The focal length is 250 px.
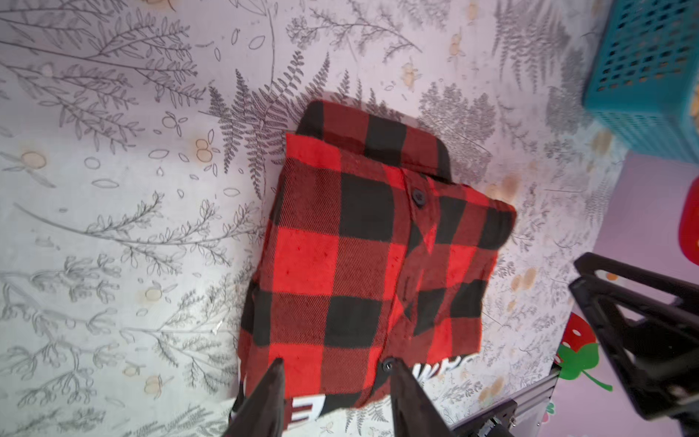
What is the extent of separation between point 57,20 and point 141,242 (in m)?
0.11

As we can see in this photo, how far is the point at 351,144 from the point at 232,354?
0.18 metres

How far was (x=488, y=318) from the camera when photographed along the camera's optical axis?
15.09 inches

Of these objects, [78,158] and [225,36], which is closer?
[78,158]

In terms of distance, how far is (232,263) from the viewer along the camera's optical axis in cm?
18.1

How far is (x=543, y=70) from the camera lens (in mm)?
315

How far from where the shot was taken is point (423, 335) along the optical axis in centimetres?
23.2

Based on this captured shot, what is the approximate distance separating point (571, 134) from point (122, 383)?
1.882 ft

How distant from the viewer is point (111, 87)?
13.1 cm

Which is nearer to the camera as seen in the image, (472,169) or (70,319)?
(70,319)

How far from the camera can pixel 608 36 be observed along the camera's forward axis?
35.5 centimetres

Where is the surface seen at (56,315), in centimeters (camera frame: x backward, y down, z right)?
(-13.7, 5.3, -17.3)

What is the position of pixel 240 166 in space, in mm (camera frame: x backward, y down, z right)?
(-171, -33, -76)

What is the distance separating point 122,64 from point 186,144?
0.04 m

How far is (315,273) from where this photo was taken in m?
0.16

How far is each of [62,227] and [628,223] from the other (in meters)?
0.82

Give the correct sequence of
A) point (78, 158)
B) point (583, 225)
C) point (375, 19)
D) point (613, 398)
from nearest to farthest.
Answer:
point (78, 158), point (375, 19), point (583, 225), point (613, 398)

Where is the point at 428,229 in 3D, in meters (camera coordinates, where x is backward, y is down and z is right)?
(-0.190, 0.008, 0.059)

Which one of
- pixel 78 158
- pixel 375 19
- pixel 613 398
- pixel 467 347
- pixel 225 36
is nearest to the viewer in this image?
pixel 78 158

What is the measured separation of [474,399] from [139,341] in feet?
1.59

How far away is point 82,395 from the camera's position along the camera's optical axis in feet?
0.49

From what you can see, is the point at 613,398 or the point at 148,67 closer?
the point at 148,67

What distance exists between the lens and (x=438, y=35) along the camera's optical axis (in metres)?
0.23
